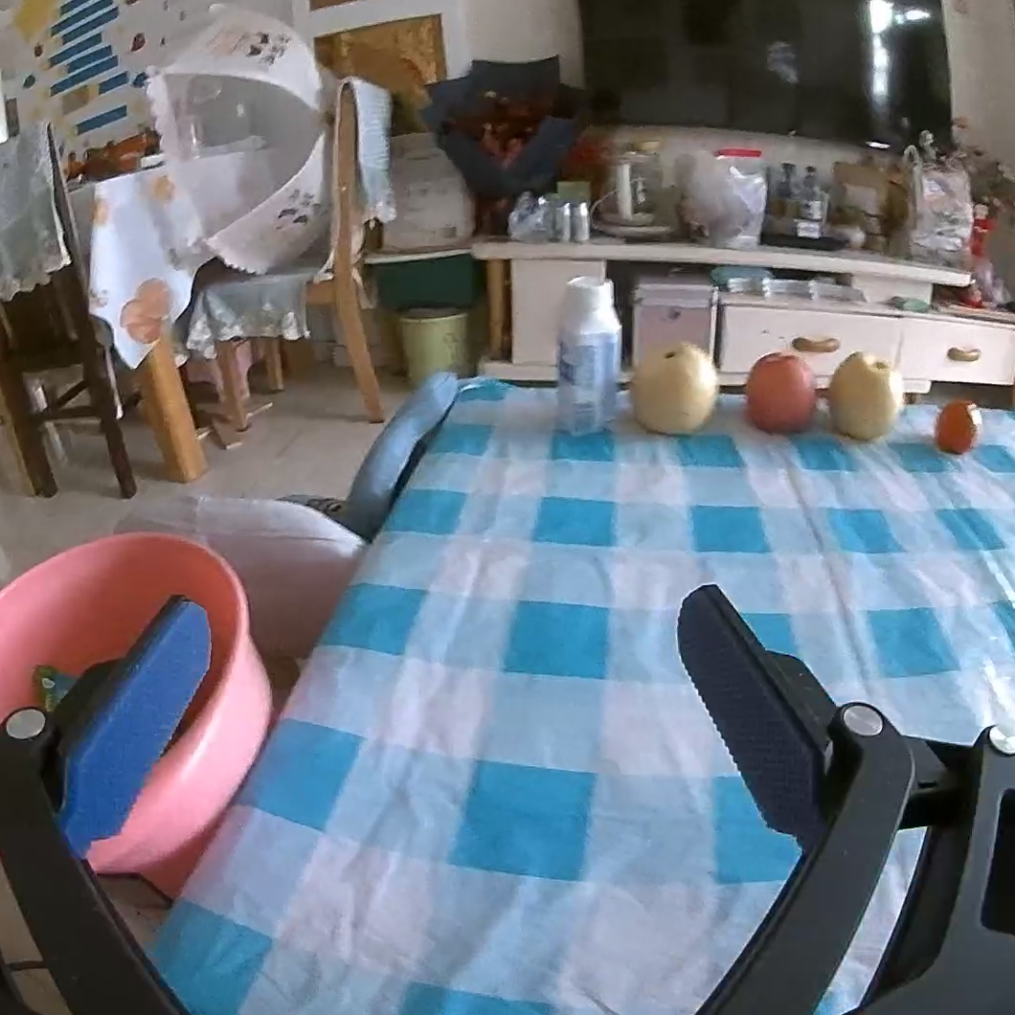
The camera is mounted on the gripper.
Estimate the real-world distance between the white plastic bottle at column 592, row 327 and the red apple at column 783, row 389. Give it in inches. About 7.4 in, straight-line.
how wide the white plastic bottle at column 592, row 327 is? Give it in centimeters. Maybe 5.3 cm.
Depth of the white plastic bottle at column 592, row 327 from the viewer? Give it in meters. The camera is 0.470 m from the white plastic bottle at column 592, row 327.
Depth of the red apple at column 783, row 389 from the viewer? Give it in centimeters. Roughly 46.1 cm.
